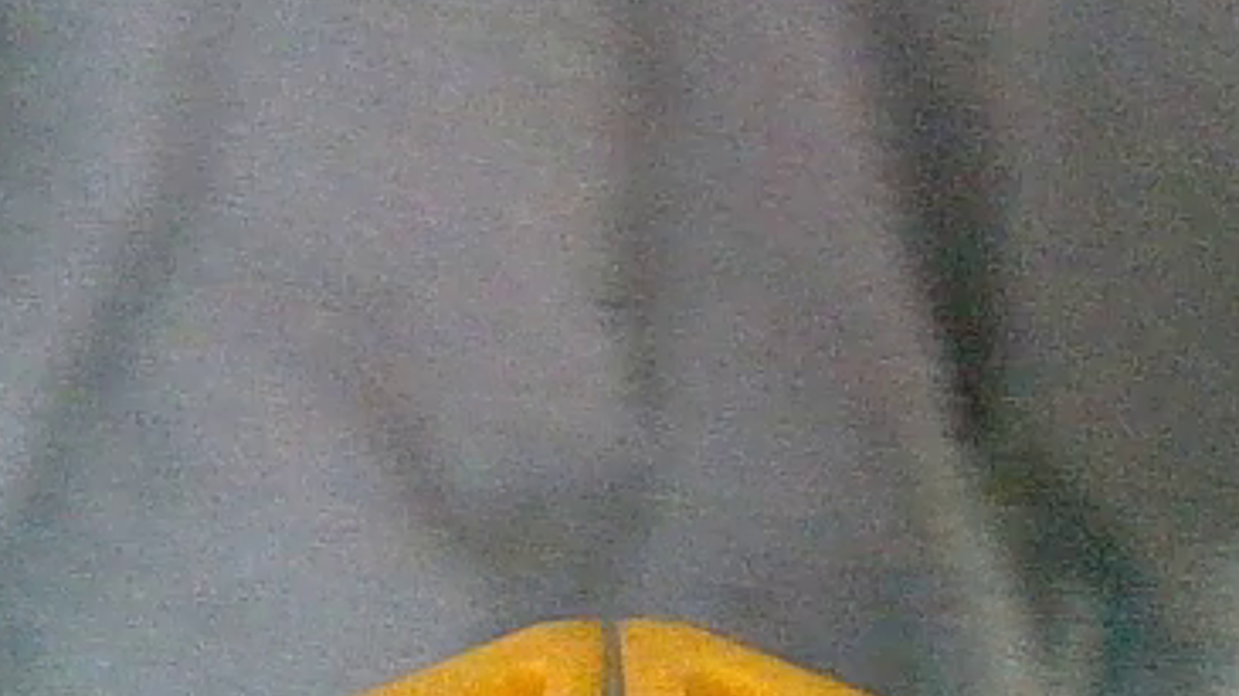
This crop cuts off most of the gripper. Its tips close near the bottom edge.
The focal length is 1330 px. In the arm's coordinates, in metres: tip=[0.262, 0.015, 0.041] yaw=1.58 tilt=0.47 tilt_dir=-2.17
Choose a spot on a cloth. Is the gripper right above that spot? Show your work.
Cloth: at (310, 100)
Where the gripper would land: (732, 528)
Error right in the picture ≈ -0.045 m
Error up in the picture ≈ 0.036 m
Picture right, in the arm's axes = (cos(yaw), sin(yaw)) = (cos(1.58), sin(1.58)) = (-0.009, 1.000)
Picture up, in the arm's axes = (-sin(yaw), cos(yaw)) = (-1.000, -0.009)
Move = error right × picture right + error up × picture up = -0.045 × (-0.009, 1.000) + 0.036 × (-1.000, -0.009) = (-0.036, -0.045) m
Goal = tip + move = (0.262, 0.015) + (-0.036, -0.045) = (0.226, -0.030) m
Distance to move = √((-0.036)² + (-0.045)²) = 0.058 m
Lined up (within 0.02 m)? 0.058 ≥ 0.02, so no
